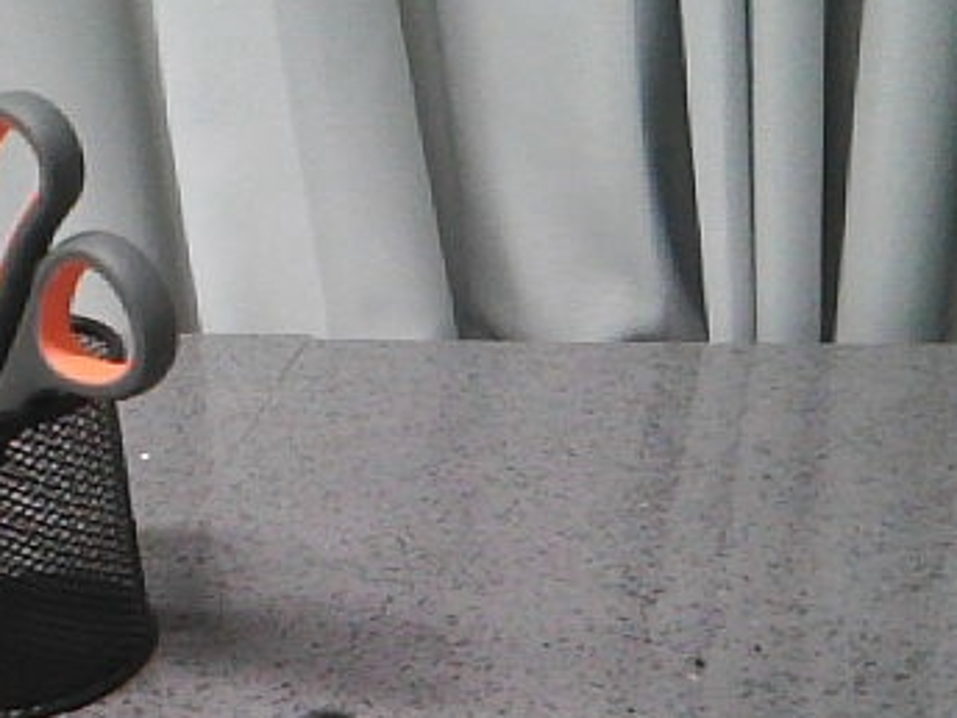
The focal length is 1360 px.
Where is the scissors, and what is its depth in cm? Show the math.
Location: (23, 349)
Opposite edges: (27, 92), (76, 394)
Size in the image = √((76 − 27)² + (394 − 92)²) = 306 px
Real size ≈ 7.3 cm
Depth = focal length × real size / size in the image = 1360 × 7.3 / 306 = 32.4 cm
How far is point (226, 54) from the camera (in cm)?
62.6
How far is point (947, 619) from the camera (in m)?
0.40
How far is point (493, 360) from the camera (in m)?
0.61
